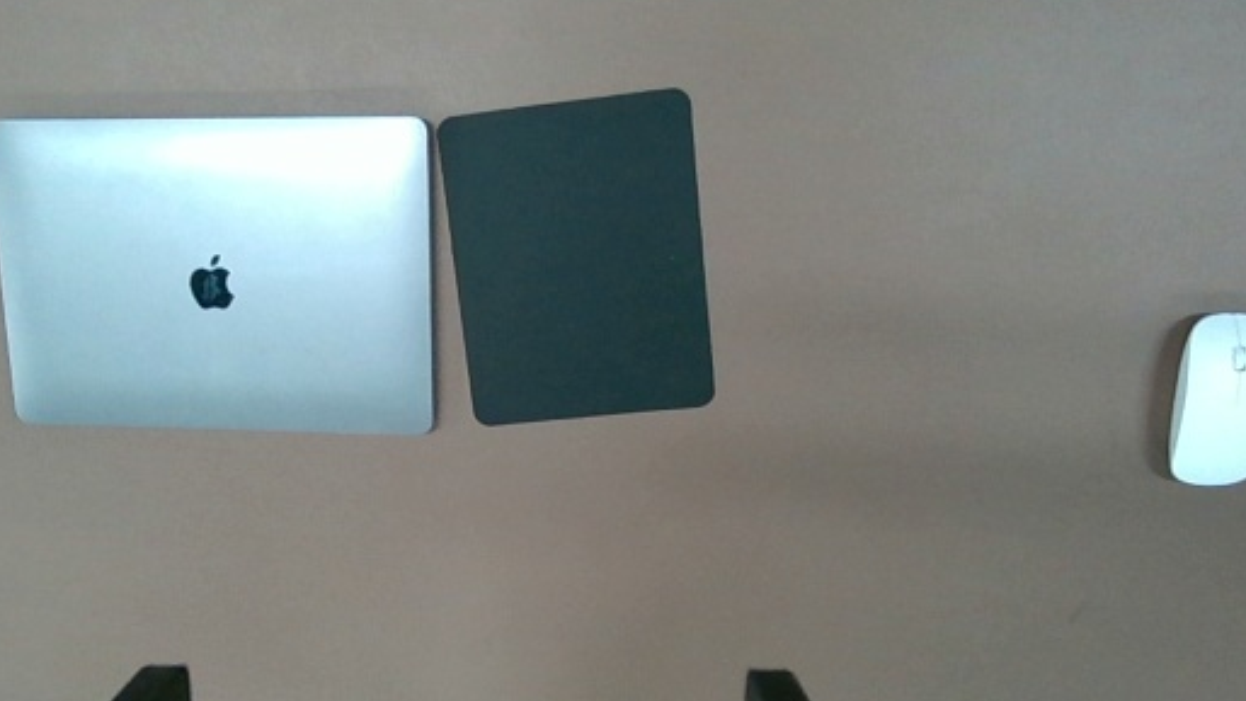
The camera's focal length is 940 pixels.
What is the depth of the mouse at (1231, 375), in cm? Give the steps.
Actual size ≈ 11.2 cm
Opposite edges: (1218, 484), (1239, 313)
Size in pixels = sqrt((1239 - 1218)^2 + (484 - 313)^2) = 172 px
Depth = focal length * actual size / size in pixels = 940 * 11.2 / 172 = 61.2 cm
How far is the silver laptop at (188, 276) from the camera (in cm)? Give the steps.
Actual size ≈ 30.6 cm
Opposite edges: (2, 278), (431, 274)
Size in pixels = sqrt((431 - 2)^2 + (278 - 274)^2) = 429 px
Depth = focal length * actual size / size in pixels = 940 * 30.6 / 429 = 67.0 cm
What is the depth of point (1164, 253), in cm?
59.2
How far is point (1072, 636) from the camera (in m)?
0.65
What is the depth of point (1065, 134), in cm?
58.3
